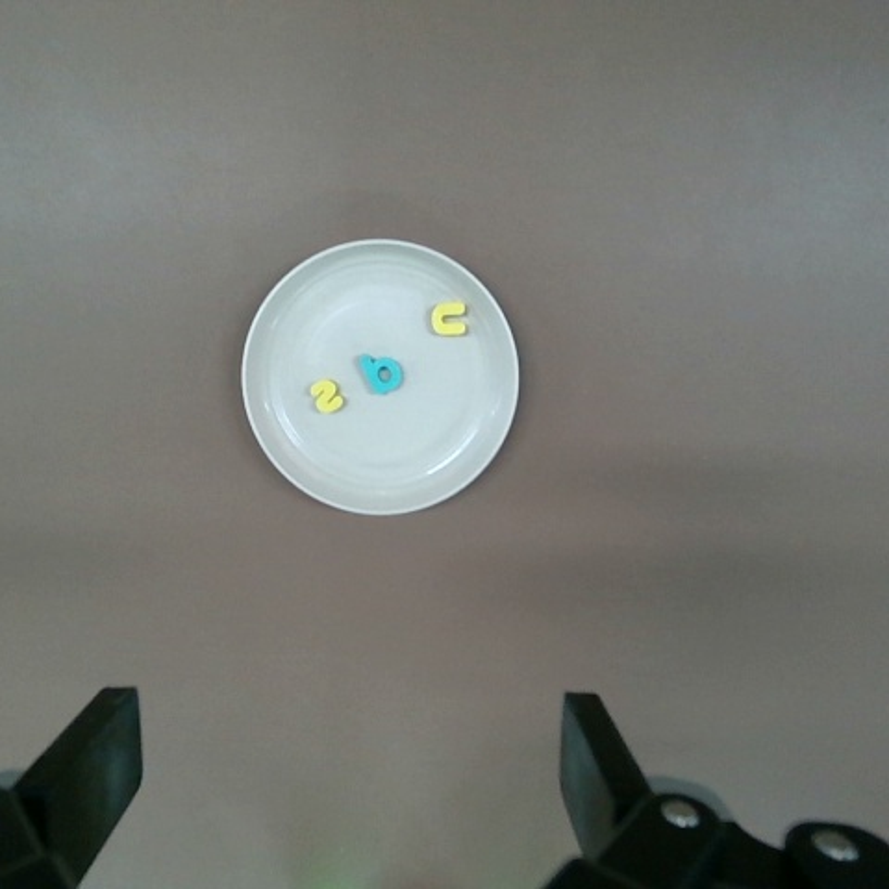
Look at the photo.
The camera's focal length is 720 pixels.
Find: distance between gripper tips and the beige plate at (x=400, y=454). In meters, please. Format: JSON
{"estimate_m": 0.385}
